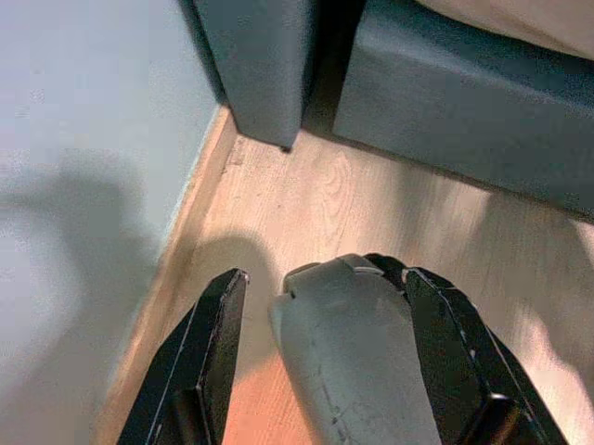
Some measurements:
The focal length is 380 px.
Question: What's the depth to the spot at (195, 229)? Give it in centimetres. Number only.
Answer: 53.0

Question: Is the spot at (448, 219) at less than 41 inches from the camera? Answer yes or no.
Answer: yes

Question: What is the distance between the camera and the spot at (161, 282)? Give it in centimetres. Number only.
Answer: 48.7

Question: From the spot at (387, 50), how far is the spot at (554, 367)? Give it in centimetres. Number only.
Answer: 47.0

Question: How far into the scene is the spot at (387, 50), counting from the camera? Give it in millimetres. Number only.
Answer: 326

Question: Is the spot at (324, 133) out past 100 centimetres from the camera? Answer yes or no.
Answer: no

